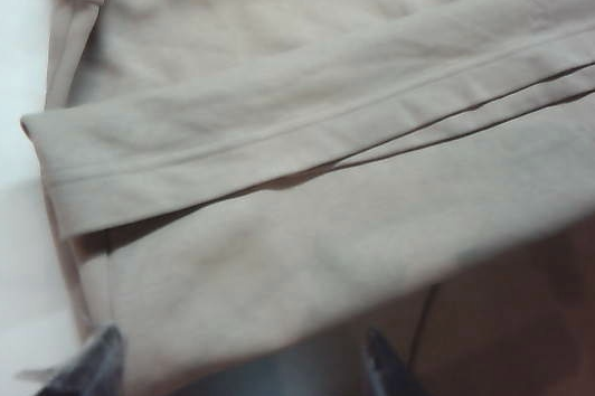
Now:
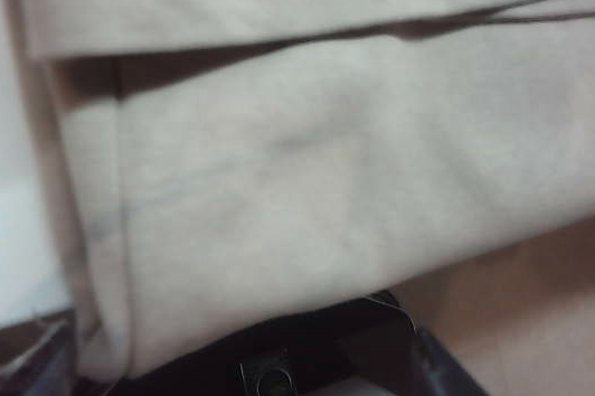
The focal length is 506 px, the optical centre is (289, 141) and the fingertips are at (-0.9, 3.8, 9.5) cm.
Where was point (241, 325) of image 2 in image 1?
[188, 372]
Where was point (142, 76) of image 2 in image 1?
[120, 237]
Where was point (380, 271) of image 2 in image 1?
[281, 333]
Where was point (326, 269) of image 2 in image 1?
[241, 334]
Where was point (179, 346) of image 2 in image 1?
[151, 384]
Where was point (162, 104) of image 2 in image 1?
[131, 251]
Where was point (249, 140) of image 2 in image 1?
[180, 263]
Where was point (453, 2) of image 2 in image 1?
[302, 163]
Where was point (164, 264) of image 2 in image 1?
[135, 335]
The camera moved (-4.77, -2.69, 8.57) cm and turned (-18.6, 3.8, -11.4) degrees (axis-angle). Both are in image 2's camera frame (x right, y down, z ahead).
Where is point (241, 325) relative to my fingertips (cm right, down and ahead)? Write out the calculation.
In image 1: (188, 372)
Lens distortion: small
Corrected for the turn = (188, 372) rotated by (18.6, -3.8, 11.4) degrees = (137, 171)
Parallax in y = 171 − 325 = -154 px
Pixels from centre = 171 − 141 = 30 px
Depth = (focal length × move down − pixels from centre × move ahead) ÷ parallax = (506 × (-2.69) − 30 × 8.57) ÷ (-154) = (-1361.14 − 257.1) ÷ (-154) = -1618.24 ÷ (-154) = 10.5 cm
Right of the camera = (x − centre x) × depth ÷ focal length = (241 − 289) × 10.5 ÷ 506 = -1.0 cm
Down from the camera = (y − centre y) × depth ÷ focal length = (325 − 141) × 10.5 ÷ 506 = 3.8 cm
From the fingertips = (right, down, depth) − fingertips = (-1.0, 3.8, 10.5) − (-0.9, 3.8, 9.5) = (-0.1, 0.0, 1.0) cm
Between the fingers? maybe
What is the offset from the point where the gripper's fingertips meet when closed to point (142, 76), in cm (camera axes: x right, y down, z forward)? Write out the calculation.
In image 1: (120, 237)
Lens distortion: small
Corrected for the turn = (120, 237) rotated by (18.6, -3.8, 11.4) degrees = (82, 33)
Parallax in x = 82 − 142 = -60 px
Pixels from centre = 82 − 289 = -207 px
Depth = (focal length × move right − pixels from centre × move ahead) ÷ parallax = (506 × (-4.77) − (-207) × 8.57) ÷ (-60) = (-2413.62 − (-1773.99)) ÷ (-60) = -639.63 ÷ (-60) = 10.7 cm
Right of the camera = (x − centre x) × depth ÷ focal length = (142 − 289) × 10.7 ÷ 506 = -3.1 cm
Down from the camera = (y − centre y) × depth ÷ focal length = (76 − 141) × 10.7 ÷ 506 = -1.4 cm
From the fingertips = (right, down, depth) − fingertips = (-3.1, -1.4, 10.7) − (-0.9, 3.8, 9.5) = (-2.2, -5.2, 1.2) cm
Between the fingers? no
